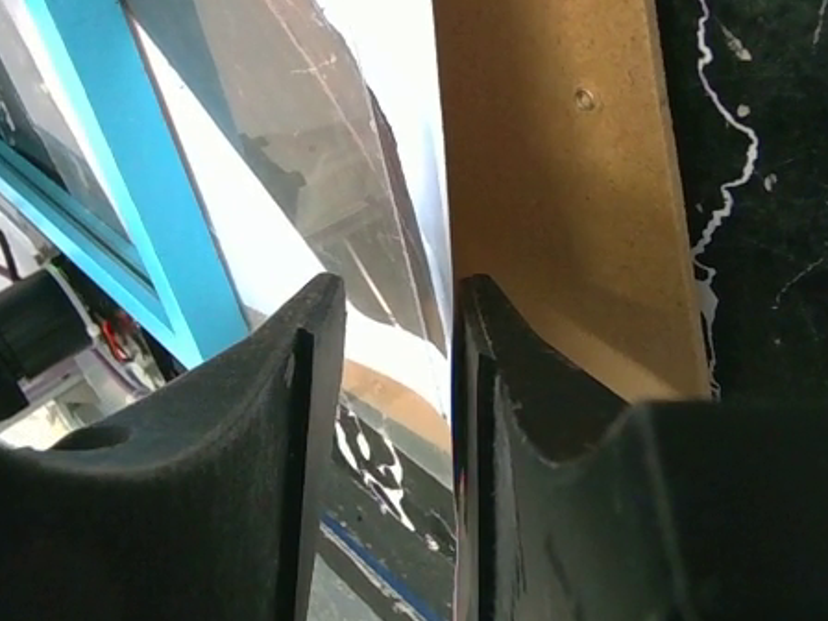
left or right from the jaws to the brown backing board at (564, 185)	Right.
